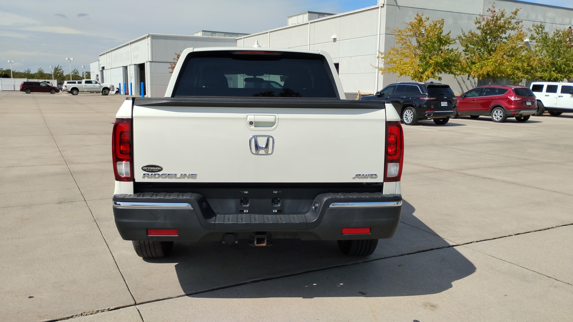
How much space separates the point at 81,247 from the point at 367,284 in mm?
2918

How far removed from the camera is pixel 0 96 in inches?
2025

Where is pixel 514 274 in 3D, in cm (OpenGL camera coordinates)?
(212, -105, -450)

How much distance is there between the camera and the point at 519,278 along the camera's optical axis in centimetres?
441

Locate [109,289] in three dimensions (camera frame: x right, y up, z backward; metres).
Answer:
(-1.46, -1.06, -3.98)

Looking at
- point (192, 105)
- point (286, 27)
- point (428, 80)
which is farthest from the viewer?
point (286, 27)

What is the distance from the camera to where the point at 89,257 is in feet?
15.5

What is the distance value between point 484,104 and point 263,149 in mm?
22785

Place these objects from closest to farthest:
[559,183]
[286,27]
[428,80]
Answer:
[559,183]
[428,80]
[286,27]

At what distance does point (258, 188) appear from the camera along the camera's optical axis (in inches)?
147

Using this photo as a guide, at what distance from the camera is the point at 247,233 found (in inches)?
143

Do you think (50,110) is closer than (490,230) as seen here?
No

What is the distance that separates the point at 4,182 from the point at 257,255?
17.6ft

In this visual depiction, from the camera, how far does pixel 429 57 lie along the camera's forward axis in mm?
29484

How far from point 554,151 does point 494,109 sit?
10580 millimetres

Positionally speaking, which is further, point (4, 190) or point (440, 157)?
point (440, 157)

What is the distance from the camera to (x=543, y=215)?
6582mm

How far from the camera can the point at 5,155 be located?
34.8ft

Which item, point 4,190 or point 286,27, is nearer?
point 4,190

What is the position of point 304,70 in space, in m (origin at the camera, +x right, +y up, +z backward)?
(0.19, 0.94, -5.03)

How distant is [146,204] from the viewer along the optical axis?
353 cm

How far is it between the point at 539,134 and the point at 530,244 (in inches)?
574

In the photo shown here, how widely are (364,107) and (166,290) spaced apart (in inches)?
86.0
